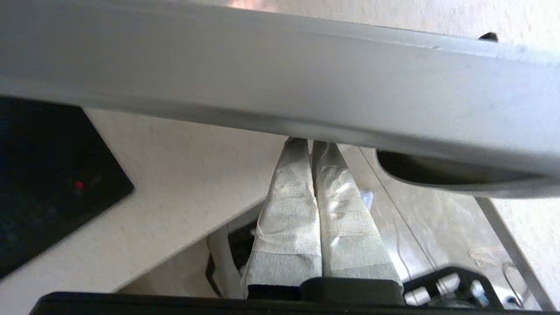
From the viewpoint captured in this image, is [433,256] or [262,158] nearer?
[262,158]

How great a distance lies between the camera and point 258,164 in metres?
0.363

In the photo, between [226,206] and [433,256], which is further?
[433,256]

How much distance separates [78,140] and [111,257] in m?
0.162

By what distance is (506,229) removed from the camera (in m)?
0.362

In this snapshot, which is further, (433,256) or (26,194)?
(433,256)

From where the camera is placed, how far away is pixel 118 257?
38.0cm

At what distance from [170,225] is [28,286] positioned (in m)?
0.230

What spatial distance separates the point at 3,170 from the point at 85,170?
0.376 ft

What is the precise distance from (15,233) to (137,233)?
173mm

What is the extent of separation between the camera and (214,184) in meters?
0.367

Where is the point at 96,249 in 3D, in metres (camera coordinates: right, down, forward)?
(-0.256, 0.124, 0.381)

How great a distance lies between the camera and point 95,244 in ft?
1.248

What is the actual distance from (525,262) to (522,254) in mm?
14

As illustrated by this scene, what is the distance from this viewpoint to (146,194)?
0.370 m

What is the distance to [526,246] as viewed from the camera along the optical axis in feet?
1.188

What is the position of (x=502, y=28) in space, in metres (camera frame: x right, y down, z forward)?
(0.271, -0.161, 0.346)

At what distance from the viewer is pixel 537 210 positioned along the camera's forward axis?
35.7 cm

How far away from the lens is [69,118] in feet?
1.180

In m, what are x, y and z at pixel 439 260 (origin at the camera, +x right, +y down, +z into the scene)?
(0.631, 0.412, 1.129)
